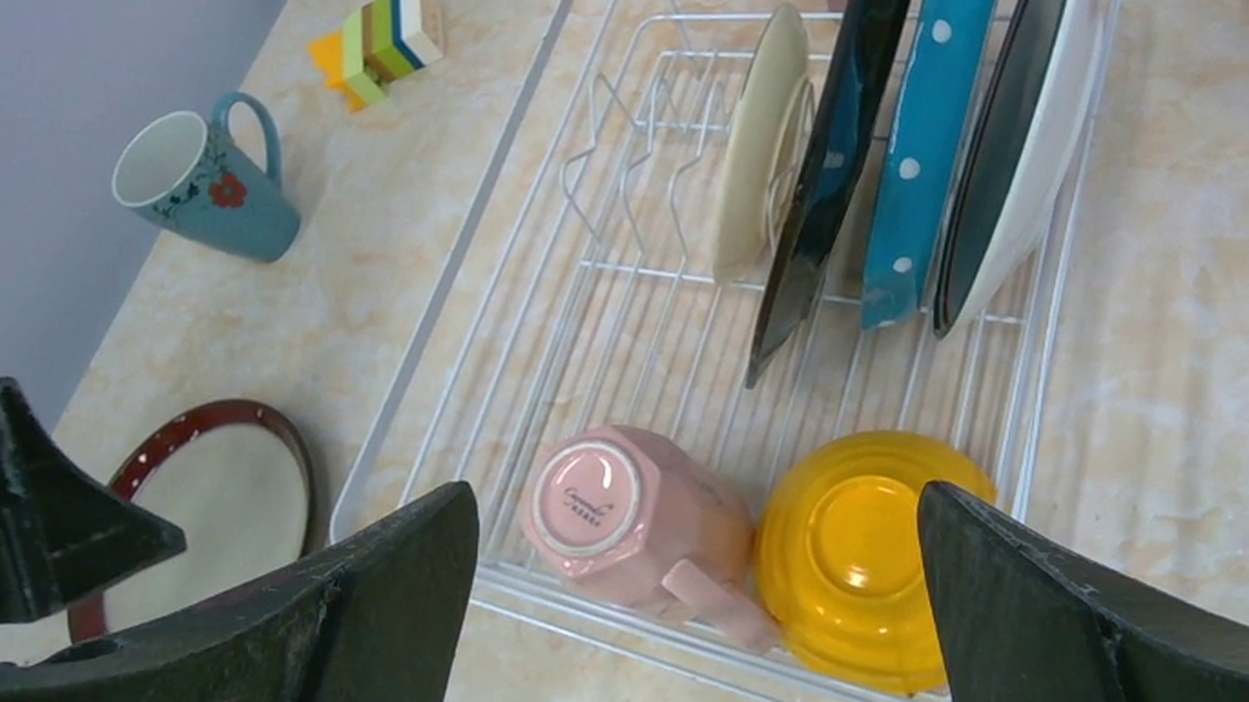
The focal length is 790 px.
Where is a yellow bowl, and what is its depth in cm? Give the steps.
Position in the image: (867, 549)
Edge pixels: (833, 676), (898, 431)
Size in the image = sqrt((898 - 833)^2 + (676 - 431)^2) = 253 px
True size ≈ 11.8 cm
Distance = focal length * true size / size in the image = 790 * 11.8 / 253 = 36.8 cm
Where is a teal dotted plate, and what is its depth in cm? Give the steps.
Position in the image: (932, 128)
Edge pixels: (892, 126), (961, 143)
Size in the image = sqrt((961 - 892)^2 + (143 - 126)^2) = 71 px
True size ≈ 2.6 cm
Distance = focal length * true size / size in the image = 790 * 2.6 / 71 = 28.9 cm
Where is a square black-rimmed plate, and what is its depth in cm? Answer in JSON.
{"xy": [839, 148], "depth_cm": 24.5}
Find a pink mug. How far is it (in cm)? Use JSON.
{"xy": [629, 513], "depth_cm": 31.0}
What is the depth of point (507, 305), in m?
0.544
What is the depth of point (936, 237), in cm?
31.1
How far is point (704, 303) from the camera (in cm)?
49.7
